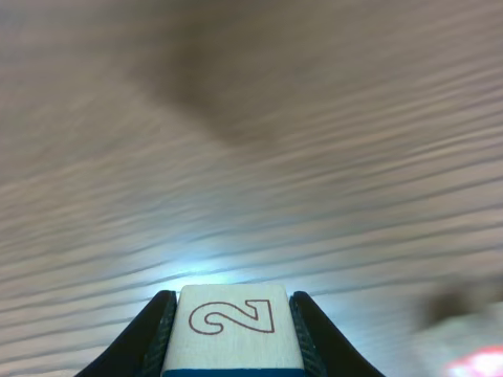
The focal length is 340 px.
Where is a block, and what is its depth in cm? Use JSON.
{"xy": [233, 339], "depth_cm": 7.2}
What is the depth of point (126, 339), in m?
0.066
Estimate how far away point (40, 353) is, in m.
0.212
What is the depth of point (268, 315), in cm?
7.9
